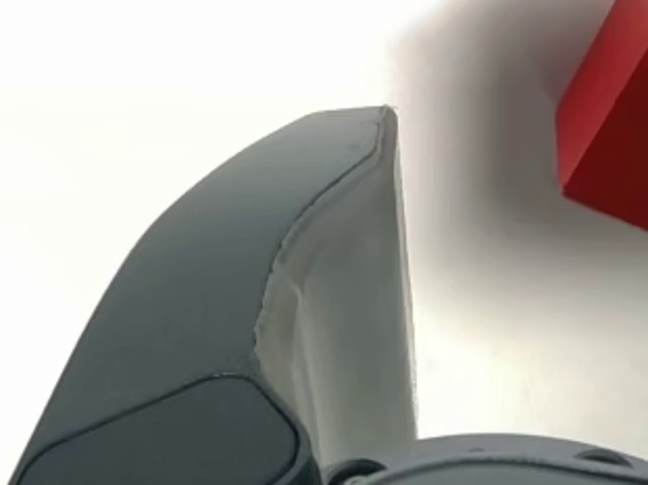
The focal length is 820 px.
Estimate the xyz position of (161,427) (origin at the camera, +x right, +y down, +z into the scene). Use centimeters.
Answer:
(-1.4, 1.6, 7.4)

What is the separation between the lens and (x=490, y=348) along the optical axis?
244 mm

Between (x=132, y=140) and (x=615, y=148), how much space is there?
0.436 ft

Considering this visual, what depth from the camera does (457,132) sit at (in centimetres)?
20.4

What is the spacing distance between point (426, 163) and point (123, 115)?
83 mm

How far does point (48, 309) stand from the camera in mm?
275

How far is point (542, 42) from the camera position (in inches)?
7.30

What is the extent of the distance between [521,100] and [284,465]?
146 millimetres

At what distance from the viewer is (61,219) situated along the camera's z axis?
0.250 meters

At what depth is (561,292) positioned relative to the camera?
0.742ft

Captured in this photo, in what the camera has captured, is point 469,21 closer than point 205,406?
No

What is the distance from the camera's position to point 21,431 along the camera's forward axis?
317 millimetres

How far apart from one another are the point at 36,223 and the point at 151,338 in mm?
185

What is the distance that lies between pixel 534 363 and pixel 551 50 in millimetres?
100

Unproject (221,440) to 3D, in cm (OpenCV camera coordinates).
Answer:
(-0.9, 1.7, 7.2)

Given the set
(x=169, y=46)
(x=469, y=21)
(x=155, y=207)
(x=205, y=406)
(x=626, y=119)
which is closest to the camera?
(x=205, y=406)

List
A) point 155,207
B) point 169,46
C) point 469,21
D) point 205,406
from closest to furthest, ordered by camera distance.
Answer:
point 205,406 → point 469,21 → point 169,46 → point 155,207

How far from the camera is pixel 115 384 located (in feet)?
0.259

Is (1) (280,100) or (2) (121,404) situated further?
(1) (280,100)

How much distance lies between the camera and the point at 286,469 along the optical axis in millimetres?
68

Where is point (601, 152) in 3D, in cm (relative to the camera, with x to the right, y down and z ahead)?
(5.4, -1.7, 15.3)

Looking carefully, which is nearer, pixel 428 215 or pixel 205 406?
pixel 205 406

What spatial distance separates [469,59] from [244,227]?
0.378 ft
